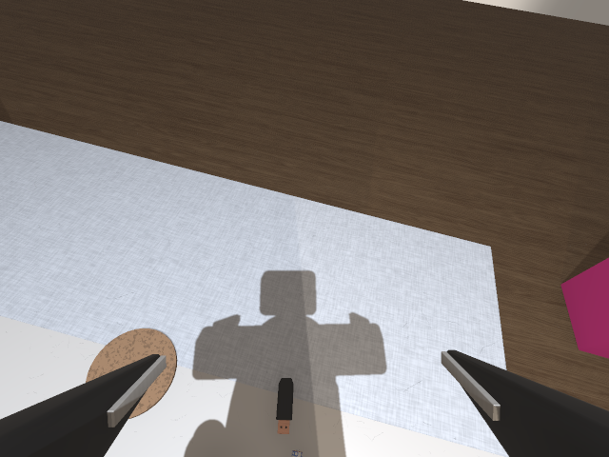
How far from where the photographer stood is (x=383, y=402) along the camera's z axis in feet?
1.083

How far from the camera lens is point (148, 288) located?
38.9 centimetres

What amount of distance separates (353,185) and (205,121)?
943mm

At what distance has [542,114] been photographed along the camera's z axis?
200.6cm

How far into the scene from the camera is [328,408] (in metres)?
0.322

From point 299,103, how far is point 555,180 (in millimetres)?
1532

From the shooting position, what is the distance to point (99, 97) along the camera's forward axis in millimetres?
1764

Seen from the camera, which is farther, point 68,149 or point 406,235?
point 68,149

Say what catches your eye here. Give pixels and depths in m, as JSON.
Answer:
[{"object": "coaster", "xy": [134, 350], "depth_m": 0.339}, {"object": "plug", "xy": [284, 405], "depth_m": 0.314}]

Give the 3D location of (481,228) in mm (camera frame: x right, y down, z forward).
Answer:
(830, -2, 1371)

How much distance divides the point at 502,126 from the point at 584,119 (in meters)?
0.658

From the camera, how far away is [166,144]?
1.560 m

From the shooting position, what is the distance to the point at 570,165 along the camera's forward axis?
169.8 centimetres

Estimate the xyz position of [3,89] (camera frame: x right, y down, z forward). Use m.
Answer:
(-1.788, -0.822, 1.742)

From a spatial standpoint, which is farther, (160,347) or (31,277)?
(31,277)

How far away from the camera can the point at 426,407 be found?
330 mm

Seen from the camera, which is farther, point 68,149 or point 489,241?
point 489,241

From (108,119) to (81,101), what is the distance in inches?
10.42
